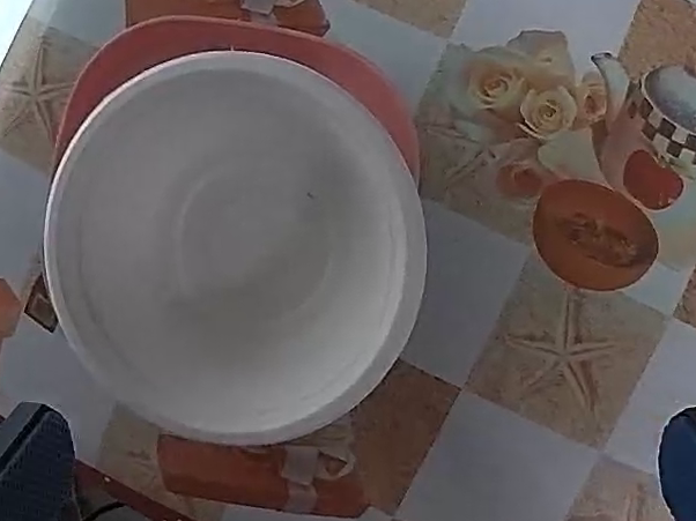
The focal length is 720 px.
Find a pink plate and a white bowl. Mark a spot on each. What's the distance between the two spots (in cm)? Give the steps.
Pink plate: pixel (148, 43), depth ≈ 26.1 cm
White bowl: pixel (231, 236), depth ≈ 27.7 cm
Gap in the image plane ≈ 8.0 cm
Depth gap = 27.7 - 26.1 = 1.6 cm
Total distance = √(gap in the image plane² + depth gap²) = √(8.0² + 1.6²) = 8.2 cm
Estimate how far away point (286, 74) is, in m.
0.228
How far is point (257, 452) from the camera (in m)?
0.292
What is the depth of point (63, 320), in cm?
23.8
